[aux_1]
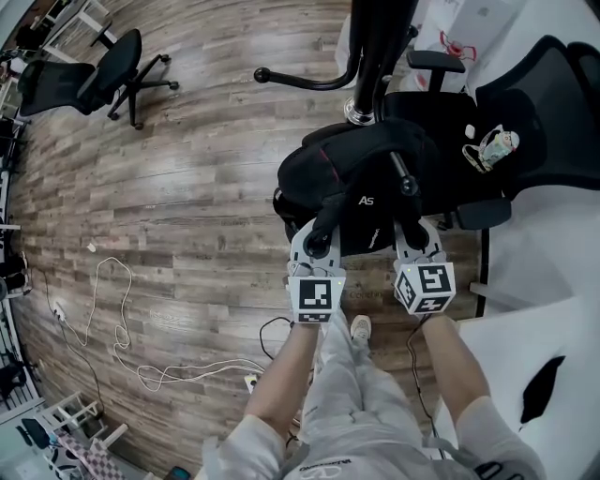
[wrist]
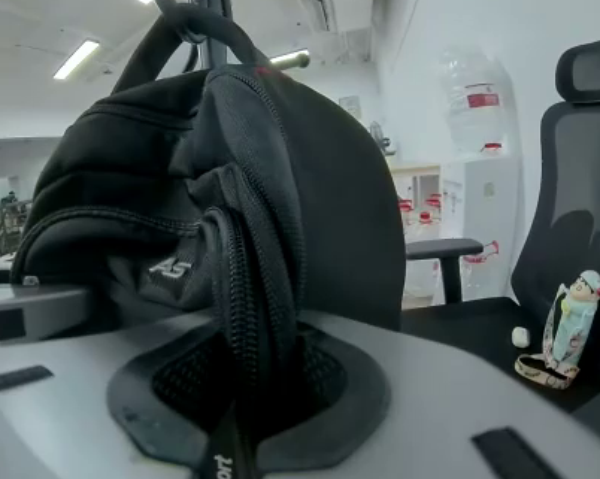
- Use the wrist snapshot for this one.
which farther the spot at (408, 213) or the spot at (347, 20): The spot at (347, 20).
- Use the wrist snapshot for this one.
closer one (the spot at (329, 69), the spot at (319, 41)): The spot at (319, 41).
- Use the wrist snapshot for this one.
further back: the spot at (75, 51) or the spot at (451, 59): The spot at (75, 51).
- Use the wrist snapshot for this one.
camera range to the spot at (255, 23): 8.3 ft.
